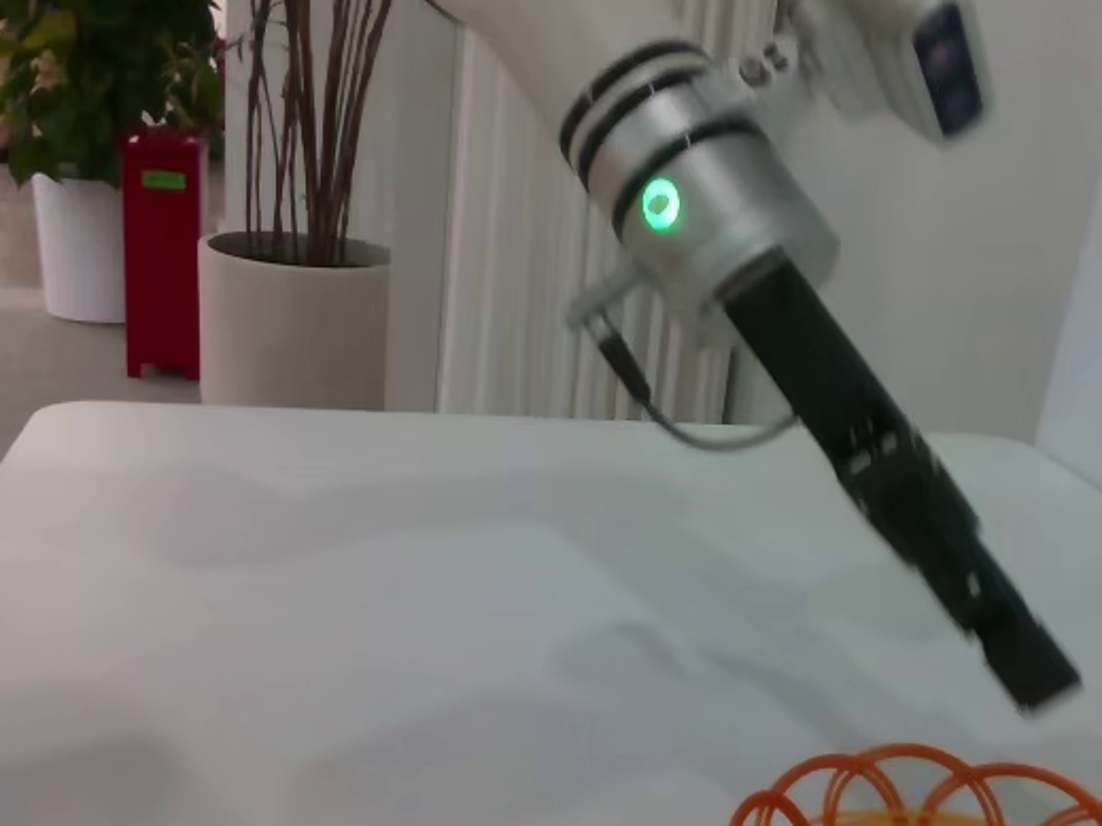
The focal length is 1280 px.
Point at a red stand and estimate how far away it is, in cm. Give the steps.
Position in the image: (164, 162)
Opposite edges: (164, 130), (164, 368)
Apparent size = 368 - 130 = 238 px
Real size ≈ 57.7 cm
Depth = focal length × real size / apparent size = 1280 × 57.7 / 238 = 310.3 cm
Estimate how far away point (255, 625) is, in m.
0.485
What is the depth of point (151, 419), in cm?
69.6
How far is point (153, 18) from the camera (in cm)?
312.1
